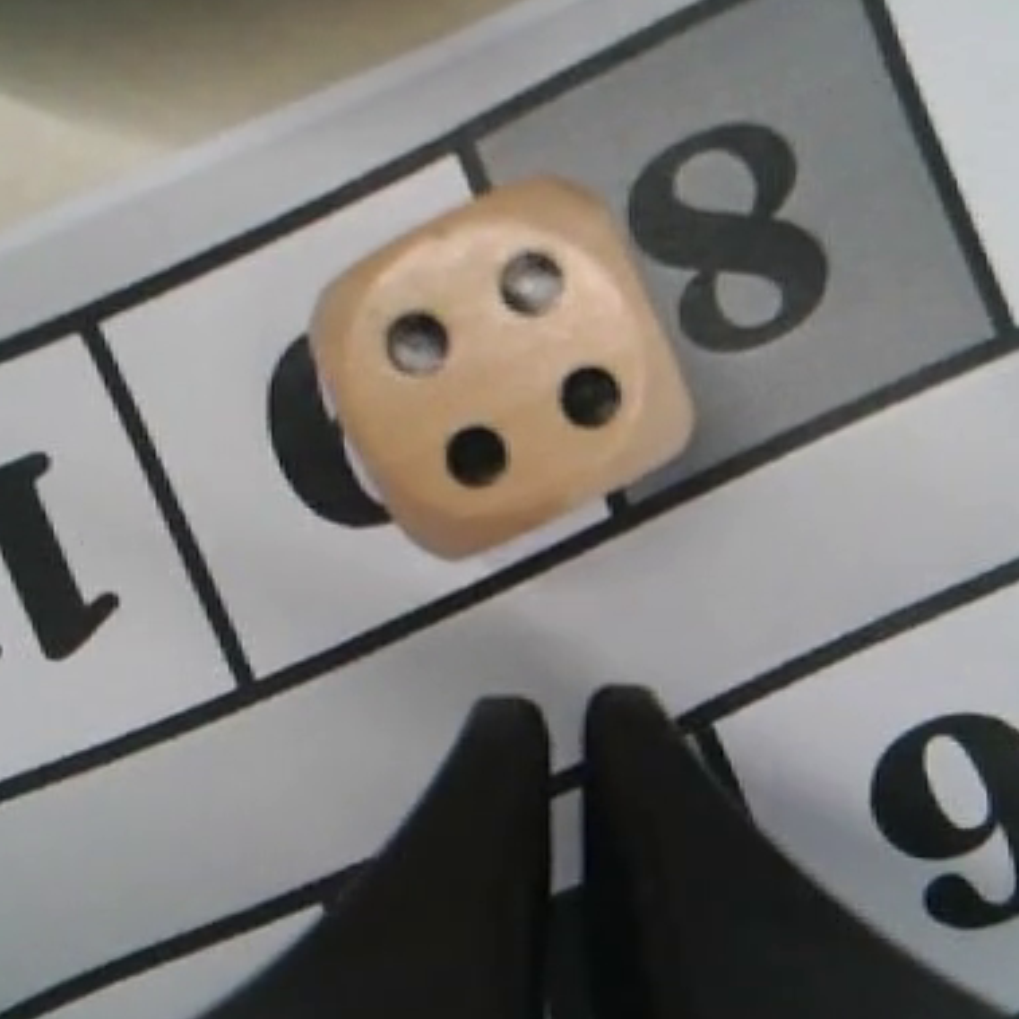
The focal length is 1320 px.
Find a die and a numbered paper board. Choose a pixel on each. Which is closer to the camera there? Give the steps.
Die: at (498, 367), depth ≈ 11.8 cm
Numbered paper board: at (57, 654), depth ≈ 15.1 cm
Compare the depths: 11.8 < 15.1
Answer: die
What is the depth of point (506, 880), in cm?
8.3
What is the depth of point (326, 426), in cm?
14.8
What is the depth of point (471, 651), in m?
0.148
